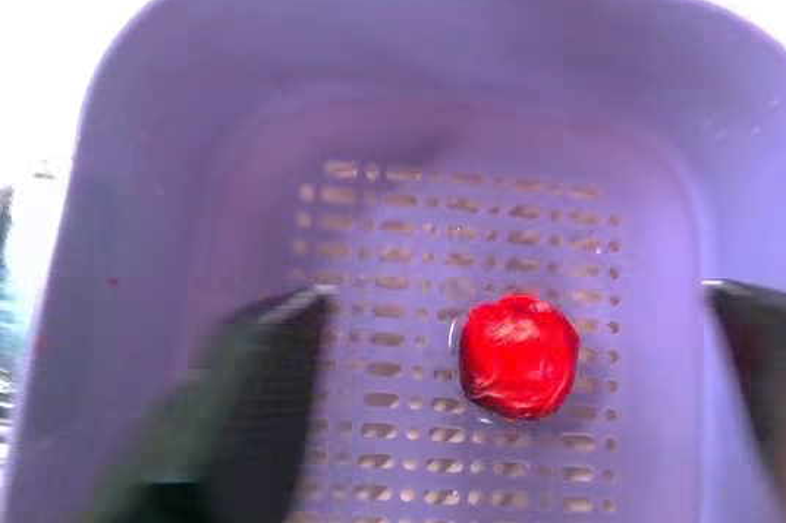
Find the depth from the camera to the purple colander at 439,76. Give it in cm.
15.3 cm
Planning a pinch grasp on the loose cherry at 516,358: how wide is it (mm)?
31 mm
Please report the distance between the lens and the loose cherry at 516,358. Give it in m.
0.143 m
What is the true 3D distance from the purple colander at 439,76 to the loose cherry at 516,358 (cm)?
7.6 cm
